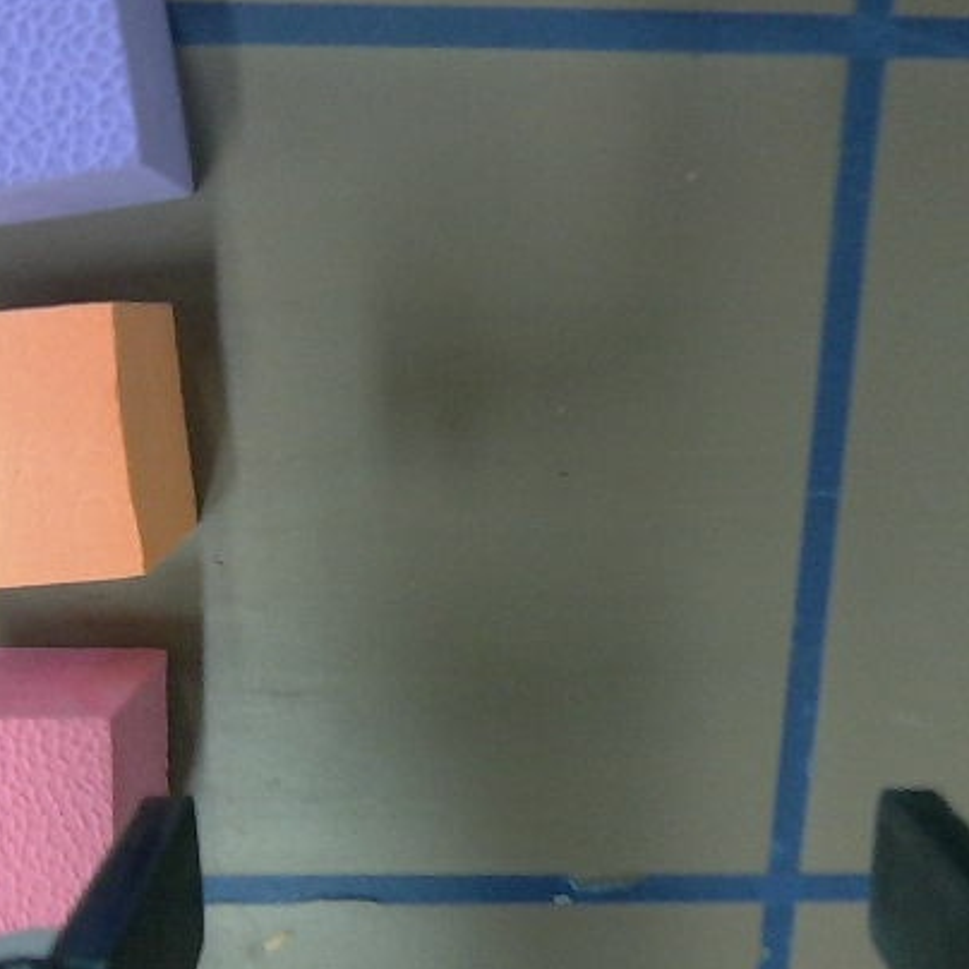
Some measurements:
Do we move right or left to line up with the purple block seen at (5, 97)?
left
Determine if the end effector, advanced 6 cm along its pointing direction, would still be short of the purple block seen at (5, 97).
yes
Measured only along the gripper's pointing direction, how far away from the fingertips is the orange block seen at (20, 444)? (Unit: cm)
9.6 cm
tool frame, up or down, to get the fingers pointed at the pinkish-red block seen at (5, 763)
down
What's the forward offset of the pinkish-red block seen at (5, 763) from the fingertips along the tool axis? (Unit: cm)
9.2 cm
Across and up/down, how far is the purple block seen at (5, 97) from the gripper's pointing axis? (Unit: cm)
left: 10.3 cm, up: 11.2 cm
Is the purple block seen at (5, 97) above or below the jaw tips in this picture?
above
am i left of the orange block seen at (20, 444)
no
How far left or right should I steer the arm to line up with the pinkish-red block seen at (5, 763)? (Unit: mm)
left: 117 mm
